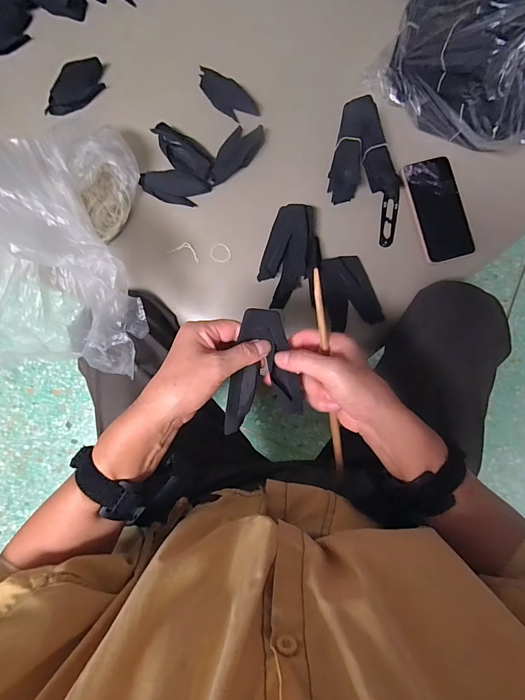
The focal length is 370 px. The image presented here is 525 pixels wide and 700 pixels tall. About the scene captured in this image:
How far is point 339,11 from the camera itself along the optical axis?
64.5 cm

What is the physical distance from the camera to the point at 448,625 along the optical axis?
0.21m

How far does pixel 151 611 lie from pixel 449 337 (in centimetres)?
45.2

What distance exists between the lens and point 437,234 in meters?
0.77

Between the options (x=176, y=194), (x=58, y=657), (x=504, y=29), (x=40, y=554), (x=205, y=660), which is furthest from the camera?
(x=176, y=194)

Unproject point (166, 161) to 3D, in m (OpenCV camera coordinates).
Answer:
(-0.145, -0.283, 0.550)

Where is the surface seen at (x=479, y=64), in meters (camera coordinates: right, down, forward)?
(0.259, -0.341, 0.432)

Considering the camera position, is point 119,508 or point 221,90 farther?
point 221,90

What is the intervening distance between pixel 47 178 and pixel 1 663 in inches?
18.13

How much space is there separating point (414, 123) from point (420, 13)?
0.423 feet

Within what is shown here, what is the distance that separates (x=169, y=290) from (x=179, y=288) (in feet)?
0.05

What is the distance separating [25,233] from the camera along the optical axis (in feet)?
1.22

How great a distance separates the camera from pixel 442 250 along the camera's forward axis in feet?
2.54

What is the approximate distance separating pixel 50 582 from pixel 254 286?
408 mm

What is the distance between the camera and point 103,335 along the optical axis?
42.2cm

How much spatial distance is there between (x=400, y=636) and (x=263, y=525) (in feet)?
0.39

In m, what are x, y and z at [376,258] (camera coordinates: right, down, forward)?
(0.171, -0.139, 0.550)

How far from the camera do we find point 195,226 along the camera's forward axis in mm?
557

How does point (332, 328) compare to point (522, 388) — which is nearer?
point (332, 328)

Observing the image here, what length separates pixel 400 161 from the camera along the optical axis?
1.842ft

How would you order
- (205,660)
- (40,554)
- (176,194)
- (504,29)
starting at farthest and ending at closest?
1. (176,194)
2. (504,29)
3. (40,554)
4. (205,660)

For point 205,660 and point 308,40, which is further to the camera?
point 308,40

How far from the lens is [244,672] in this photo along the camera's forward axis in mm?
191
